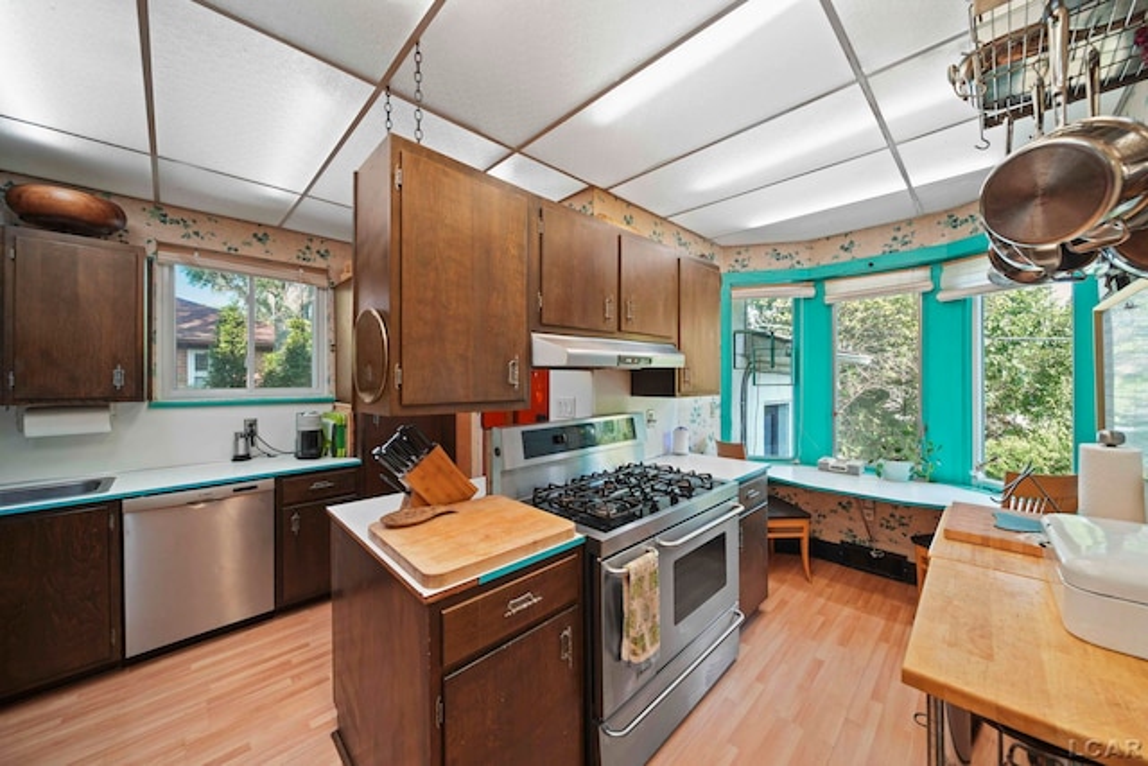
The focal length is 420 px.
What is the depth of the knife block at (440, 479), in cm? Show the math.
Opposite edges: (428, 452), (471, 500)
Actual size ≈ 24.8 cm
Apparent size = √((471 - 428)² + (500 - 452)²) = 64 px
Distance from the camera = focal length · actual size / apparent size = 420 · 24.8 / 64 = 162.8 cm
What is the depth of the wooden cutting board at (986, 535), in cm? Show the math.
Opposite edges: (939, 528), (1046, 548)
Actual size ≈ 38.2 cm
Apparent size = √((1046 - 939)² + (548 - 528)²) = 109 px
Distance from the camera = focal length · actual size / apparent size = 420 · 38.2 / 109 = 147.2 cm
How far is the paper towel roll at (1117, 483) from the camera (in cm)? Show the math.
Opposite edges: (1113, 446), (1114, 520)
Actual size ≈ 22.7 cm
Apparent size = √((1114 - 1113)² + (520 - 446)²) = 74 px
Distance from the camera = focal length · actual size / apparent size = 420 · 22.7 / 74 = 128.8 cm
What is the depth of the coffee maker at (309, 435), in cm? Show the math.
Opposite edges: (309, 411), (309, 459)
Actual size ≈ 33.2 cm
Apparent size = 459 - 411 = 48 px
Distance from the camera = focal length · actual size / apparent size = 420 · 33.2 / 48 = 290.5 cm
